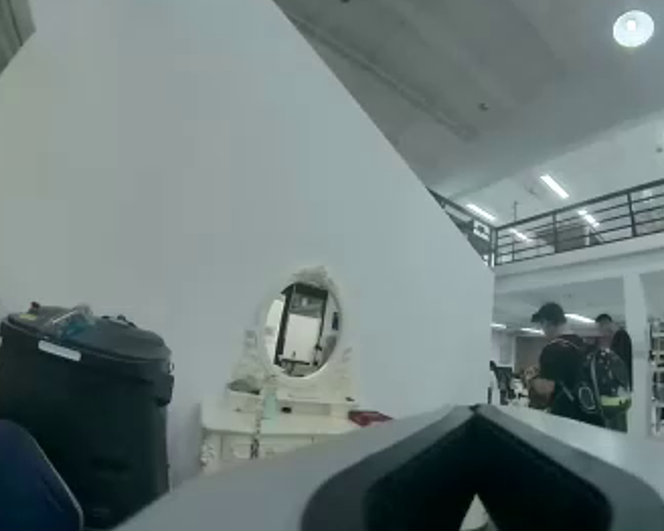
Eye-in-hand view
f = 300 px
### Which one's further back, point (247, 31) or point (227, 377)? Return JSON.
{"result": "point (247, 31)"}

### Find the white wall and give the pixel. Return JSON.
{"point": [195, 203]}

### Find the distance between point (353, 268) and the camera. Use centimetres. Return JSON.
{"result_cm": 205}

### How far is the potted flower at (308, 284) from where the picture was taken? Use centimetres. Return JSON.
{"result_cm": null}

